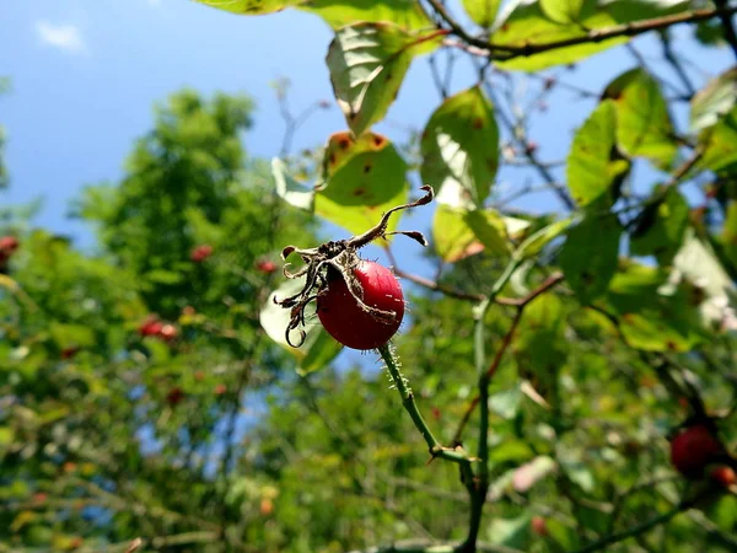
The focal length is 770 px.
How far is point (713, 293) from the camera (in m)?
0.249
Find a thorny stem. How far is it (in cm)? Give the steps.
Location: (417, 413)
Edges: (378, 348), (462, 463)
Apparent size = √((462 − 378)² + (463 − 348)²) = 142 px
Actual size ≈ 2.5 cm
Distance from the camera = focal length × actual size ÷ apparent size = 770 × 2.5 ÷ 142 = 13.6 cm
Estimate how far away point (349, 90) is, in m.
0.186
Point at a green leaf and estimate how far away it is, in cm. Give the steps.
Location: (462, 145)
Edges: (466, 90), (469, 200)
Apparent size = √((469 − 466)² + (200 − 90)²) = 110 px
Actual size ≈ 3.1 cm
Distance from the camera = focal length × actual size ÷ apparent size = 770 × 3.1 ÷ 110 = 21.7 cm
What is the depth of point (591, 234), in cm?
21.7
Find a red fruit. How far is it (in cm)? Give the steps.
Location: (353, 313)
Edges: (329, 333), (397, 280)
Apparent size = √((397 − 329)² + (333 − 280)²) = 86 px
Actual size ≈ 1.6 cm
Distance from the camera = focal length × actual size ÷ apparent size = 770 × 1.6 ÷ 86 = 14.3 cm
